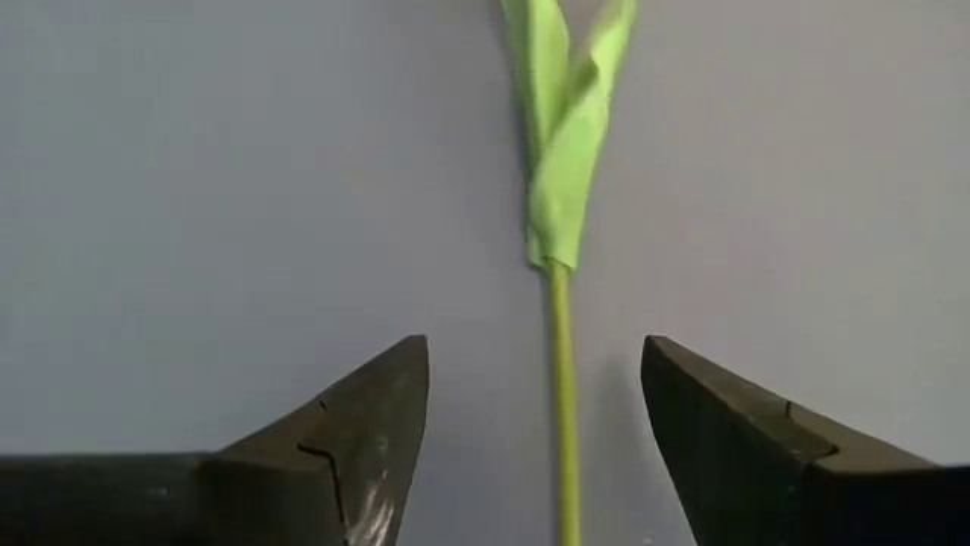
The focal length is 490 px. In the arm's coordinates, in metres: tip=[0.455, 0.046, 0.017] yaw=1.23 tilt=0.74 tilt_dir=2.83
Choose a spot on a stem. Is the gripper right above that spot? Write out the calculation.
Stem: pixel (561, 396)
Where the gripper would land: (536, 369)
Offset right in the image ≈ 0.006 m
Offset up in the image ≈ -0.007 m
Image right, in the arm's axes = (cos(yaw), sin(yaw)) = (cos(1.23), sin(1.23)) = (0.334, 0.942)
Image up, in the arm's axes = (-sin(yaw), cos(yaw)) = (-0.942, 0.334)
Move = offset right × image right + offset up × image up = 0.006 × (0.334, 0.942) + (-0.007) × (-0.942, 0.334) = (0.009, 0.003) m
Target = tip + move = (0.455, 0.046) + (0.009, 0.003) = (0.464, 0.049) m
Distance to move = √(0.009² + 0.003²) = 0.009 m
Lined up (within 0.02 m)? 0.009 < 0.02, so yes
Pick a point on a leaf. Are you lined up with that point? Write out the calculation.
Leaf: pixel (566, 122)
Where the gripper would land: (536, 369)
Offset right in the image ≈ 0.009 m
Offset up in the image ≈ 0.064 m
Image right, in the arm's axes = (cos(yaw), sin(yaw)) = (cos(1.23), sin(1.23)) = (0.334, 0.942)
Image up, in the arm's axes = (-sin(yaw), cos(yaw)) = (-0.942, 0.334)
Move = offset right × image right + offset up × image up = 0.009 × (0.334, 0.942) + 0.064 × (-0.942, 0.334) = (-0.057, 0.030) m
Target = tip + move = (0.455, 0.046) + (-0.057, 0.030) = (0.398, 0.076) m
Distance to move = √((-0.057)² + 0.030²) = 0.064 m
Lined up (within 0.02 m)? 0.064 ≥ 0.02, so no
